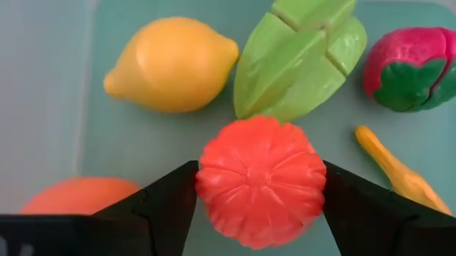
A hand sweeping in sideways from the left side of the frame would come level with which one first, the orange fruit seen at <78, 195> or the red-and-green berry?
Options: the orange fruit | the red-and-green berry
the orange fruit
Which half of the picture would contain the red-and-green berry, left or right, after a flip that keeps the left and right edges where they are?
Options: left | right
right
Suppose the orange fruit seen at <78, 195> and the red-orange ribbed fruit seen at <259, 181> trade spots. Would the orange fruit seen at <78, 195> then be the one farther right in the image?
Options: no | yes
yes
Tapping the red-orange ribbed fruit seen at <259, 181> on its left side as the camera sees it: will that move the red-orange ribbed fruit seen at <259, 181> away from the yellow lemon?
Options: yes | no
yes
